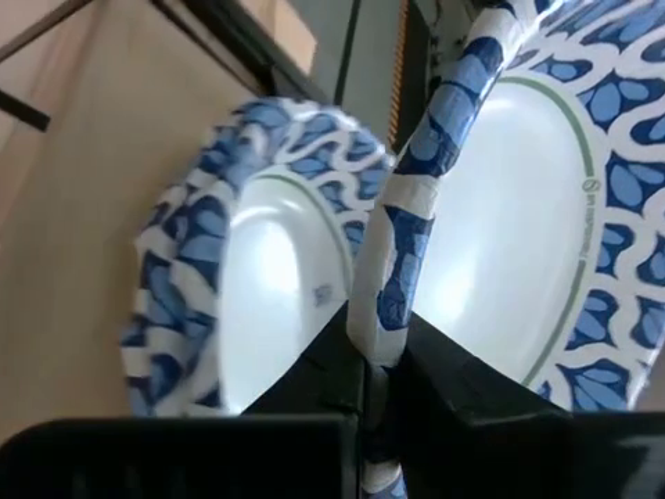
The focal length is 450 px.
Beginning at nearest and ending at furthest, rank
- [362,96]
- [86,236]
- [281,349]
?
1. [86,236]
2. [281,349]
3. [362,96]

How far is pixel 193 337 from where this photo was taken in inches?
4.58

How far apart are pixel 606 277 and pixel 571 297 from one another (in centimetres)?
1.6

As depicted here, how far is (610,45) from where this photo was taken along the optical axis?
0.155m

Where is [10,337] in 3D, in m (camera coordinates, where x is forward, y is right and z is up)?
(0.135, -0.096, -0.026)

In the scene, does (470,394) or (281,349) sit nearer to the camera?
(470,394)

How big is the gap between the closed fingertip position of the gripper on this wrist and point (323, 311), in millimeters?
140

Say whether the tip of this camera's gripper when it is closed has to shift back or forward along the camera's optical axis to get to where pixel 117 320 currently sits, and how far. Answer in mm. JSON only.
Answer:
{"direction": "forward", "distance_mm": 54}

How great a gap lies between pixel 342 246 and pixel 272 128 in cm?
11.0

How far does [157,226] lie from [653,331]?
7.85 inches

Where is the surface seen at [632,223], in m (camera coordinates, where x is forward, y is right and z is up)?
(0.187, 0.126, 0.011)

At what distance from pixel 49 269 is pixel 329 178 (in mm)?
125

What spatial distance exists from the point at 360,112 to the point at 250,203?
2355 mm

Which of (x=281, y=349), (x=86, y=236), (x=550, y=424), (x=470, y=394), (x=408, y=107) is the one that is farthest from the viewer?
(x=408, y=107)

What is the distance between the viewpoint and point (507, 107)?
0.162m

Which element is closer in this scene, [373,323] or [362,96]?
[373,323]

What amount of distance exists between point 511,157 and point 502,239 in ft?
0.107

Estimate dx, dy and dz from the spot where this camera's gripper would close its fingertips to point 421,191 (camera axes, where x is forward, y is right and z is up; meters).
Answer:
(-0.031, 0.003, 0.028)

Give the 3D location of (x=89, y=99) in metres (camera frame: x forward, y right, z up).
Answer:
(0.164, -0.088, 0.055)

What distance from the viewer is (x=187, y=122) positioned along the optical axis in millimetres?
199

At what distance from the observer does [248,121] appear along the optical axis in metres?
0.146

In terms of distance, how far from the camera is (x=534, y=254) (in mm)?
191

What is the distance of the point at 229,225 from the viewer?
125mm

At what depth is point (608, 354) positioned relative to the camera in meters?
0.192

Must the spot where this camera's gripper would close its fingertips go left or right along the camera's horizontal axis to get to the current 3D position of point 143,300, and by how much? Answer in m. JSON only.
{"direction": "left", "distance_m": 0.065}

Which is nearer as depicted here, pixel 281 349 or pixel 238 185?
pixel 238 185

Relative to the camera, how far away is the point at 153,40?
0.189m
